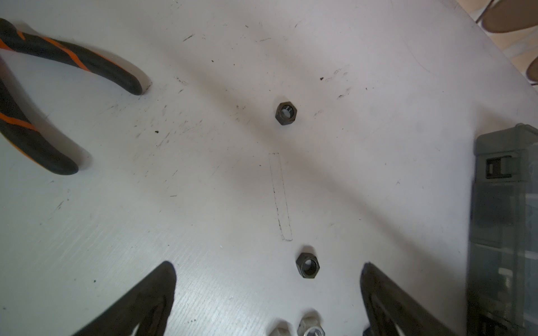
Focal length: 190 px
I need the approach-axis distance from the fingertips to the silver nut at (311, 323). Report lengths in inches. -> Roughly 1.6 in.
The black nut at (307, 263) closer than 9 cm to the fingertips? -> No.
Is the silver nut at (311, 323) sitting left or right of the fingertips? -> Right.
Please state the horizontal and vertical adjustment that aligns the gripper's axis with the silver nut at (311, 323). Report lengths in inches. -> 1.7 in right, then 5.1 in down.
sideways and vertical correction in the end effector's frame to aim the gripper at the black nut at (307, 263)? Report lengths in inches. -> 1.7 in right, then 3.3 in down.
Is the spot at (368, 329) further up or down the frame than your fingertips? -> Down.
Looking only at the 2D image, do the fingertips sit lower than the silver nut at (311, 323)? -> No.
